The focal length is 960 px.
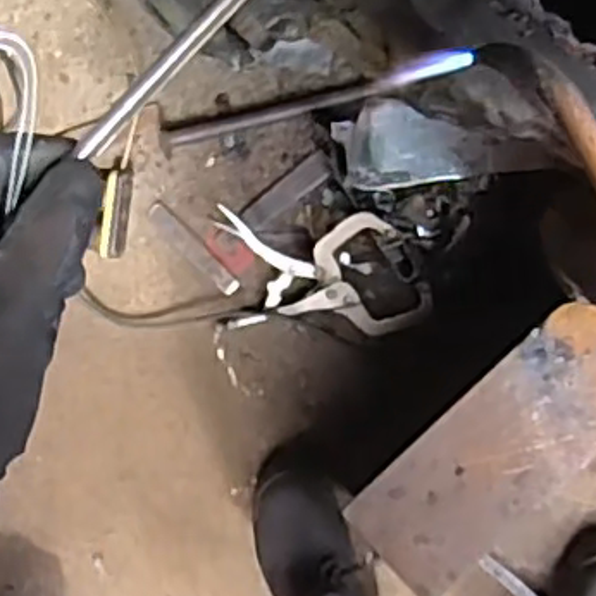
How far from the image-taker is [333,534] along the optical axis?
1.20 m

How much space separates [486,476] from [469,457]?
2.4 cm

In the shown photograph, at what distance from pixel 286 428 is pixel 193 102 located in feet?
1.43

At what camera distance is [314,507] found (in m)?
1.20

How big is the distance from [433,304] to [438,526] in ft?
1.02

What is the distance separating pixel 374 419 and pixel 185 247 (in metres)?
0.33

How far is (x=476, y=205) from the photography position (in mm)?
1182

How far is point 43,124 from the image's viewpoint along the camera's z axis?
124.8 centimetres

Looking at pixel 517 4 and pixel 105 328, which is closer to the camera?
pixel 517 4

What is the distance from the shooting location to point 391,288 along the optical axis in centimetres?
120.4

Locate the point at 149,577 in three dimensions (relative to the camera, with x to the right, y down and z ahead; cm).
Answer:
(-19.6, 36.5, 126.9)

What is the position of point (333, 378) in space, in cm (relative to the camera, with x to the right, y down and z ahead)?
(4.4, 10.0, 122.6)

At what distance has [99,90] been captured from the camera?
1.25 metres

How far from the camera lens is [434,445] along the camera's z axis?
0.97 m

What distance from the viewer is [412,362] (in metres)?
1.21

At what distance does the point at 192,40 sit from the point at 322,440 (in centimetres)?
91.3

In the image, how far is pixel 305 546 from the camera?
118.5cm

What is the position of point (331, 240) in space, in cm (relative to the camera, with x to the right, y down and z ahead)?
(4.0, -7.0, 115.7)

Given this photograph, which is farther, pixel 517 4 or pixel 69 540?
pixel 69 540

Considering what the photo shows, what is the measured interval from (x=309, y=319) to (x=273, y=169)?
0.642 feet
